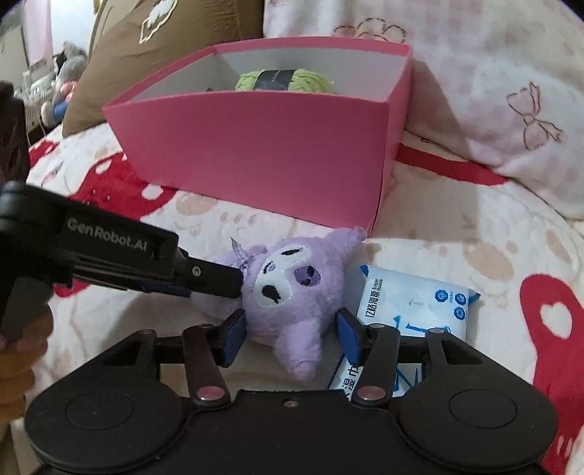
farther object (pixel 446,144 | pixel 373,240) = Pixel 446,144
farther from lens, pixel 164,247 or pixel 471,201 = Pixel 471,201
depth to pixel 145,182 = 289 mm
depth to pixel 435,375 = 59 mm
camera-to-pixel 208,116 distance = 167 mm
